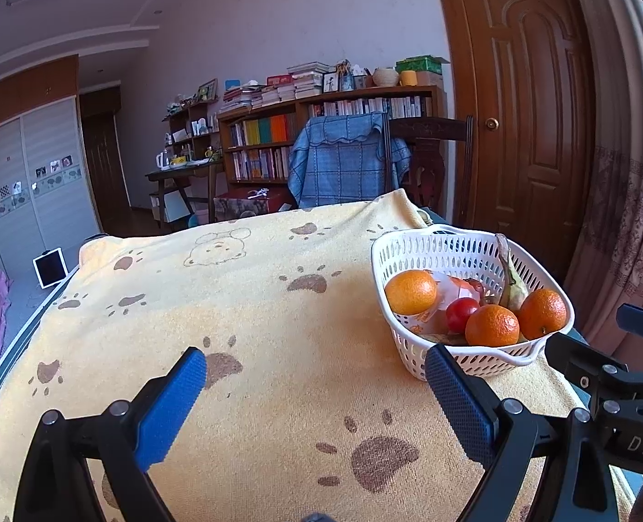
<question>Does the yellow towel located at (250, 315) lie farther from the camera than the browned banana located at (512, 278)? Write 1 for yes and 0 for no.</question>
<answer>1</answer>
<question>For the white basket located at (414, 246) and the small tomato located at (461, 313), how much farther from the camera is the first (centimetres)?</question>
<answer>About 9.2 cm further away.</answer>
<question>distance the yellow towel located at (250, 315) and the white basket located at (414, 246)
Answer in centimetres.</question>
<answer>It's about 18.5 cm.</answer>
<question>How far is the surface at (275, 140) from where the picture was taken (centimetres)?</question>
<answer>Roughly 178.8 cm from the viewpoint.</answer>
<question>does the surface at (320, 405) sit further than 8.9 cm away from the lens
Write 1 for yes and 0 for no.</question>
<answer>1</answer>
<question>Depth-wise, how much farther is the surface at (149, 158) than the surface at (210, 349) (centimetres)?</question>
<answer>By about 312.0 cm.</answer>
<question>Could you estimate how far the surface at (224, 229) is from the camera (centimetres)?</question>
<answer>About 47.6 cm.</answer>
